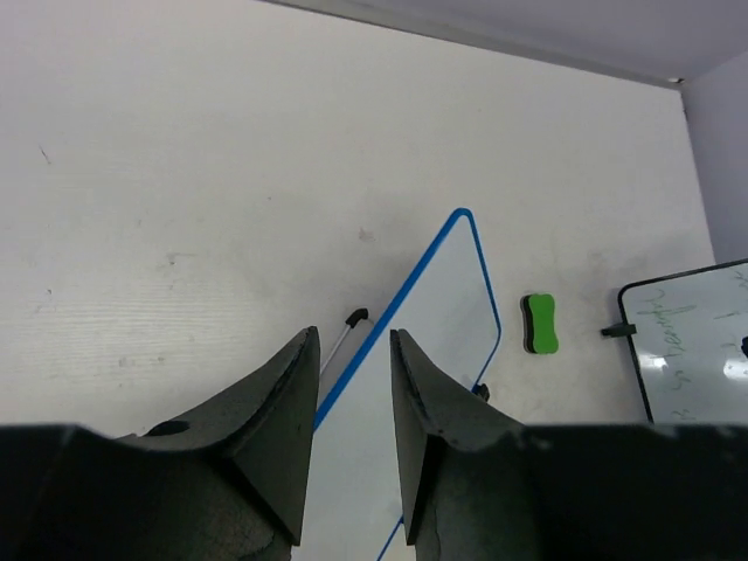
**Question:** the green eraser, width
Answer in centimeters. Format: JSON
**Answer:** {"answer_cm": 3.5}

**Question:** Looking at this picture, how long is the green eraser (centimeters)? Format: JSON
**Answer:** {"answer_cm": 7.1}

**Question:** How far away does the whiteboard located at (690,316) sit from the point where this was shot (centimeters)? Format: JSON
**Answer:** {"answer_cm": 57.5}

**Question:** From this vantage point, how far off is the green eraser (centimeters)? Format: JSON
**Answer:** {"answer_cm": 55.4}

